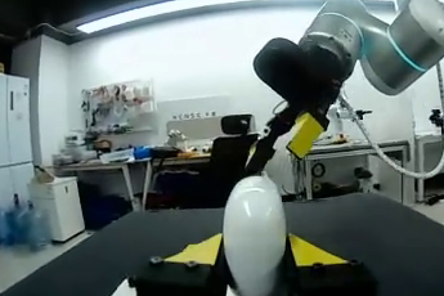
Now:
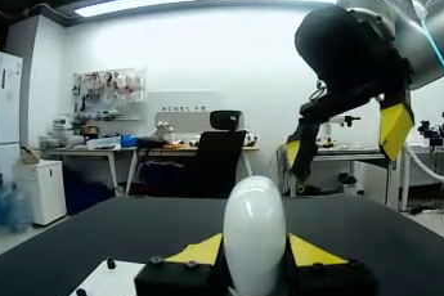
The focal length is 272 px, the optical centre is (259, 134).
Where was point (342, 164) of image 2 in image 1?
[357, 158]
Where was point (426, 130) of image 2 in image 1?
[437, 118]
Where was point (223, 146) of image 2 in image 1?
[235, 150]
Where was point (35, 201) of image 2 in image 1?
[52, 218]
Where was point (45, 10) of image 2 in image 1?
[47, 30]
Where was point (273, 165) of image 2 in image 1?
[287, 165]
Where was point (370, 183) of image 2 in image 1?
[385, 176]
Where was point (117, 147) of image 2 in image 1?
[131, 159]
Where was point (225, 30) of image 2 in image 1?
[229, 34]
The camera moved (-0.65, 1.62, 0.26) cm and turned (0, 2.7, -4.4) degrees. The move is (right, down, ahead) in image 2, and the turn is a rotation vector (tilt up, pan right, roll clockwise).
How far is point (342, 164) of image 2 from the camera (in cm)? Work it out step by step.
Match in image 1: (357, 158)
Lens distortion: small
Without the rotation = (357, 158) rotated by (0, -2.7, 4.4) degrees = (341, 164)
Shift in x = 341 − 342 = -1 px, too small to triangulate
Depth ≈ 311.0 cm
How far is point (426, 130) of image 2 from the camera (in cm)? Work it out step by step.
Match in image 1: (437, 118)
Lens distortion: too large to triangulate
Depth ≈ 261.1 cm
